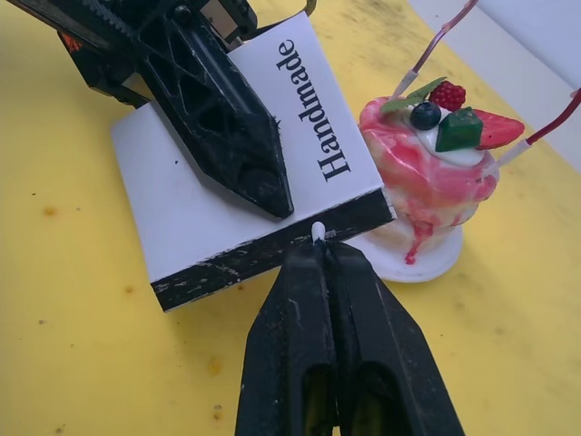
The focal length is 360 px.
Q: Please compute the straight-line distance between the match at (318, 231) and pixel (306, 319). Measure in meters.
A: about 0.043 m
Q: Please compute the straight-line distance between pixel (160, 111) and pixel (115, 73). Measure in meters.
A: about 0.019 m
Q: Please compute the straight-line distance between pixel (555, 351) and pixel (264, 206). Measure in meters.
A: about 0.232 m
